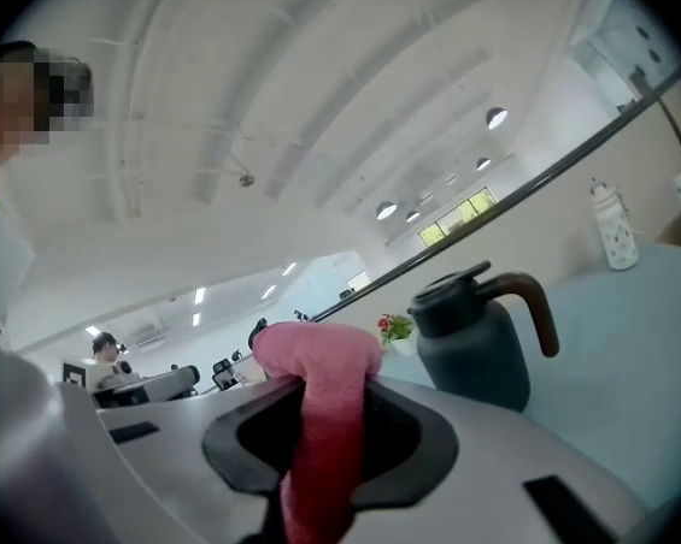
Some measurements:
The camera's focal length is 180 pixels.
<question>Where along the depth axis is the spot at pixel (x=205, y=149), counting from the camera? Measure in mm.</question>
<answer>1820</answer>
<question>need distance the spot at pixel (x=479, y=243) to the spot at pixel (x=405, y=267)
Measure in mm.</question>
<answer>224</answer>
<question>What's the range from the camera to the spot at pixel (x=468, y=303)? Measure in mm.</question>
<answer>178</answer>
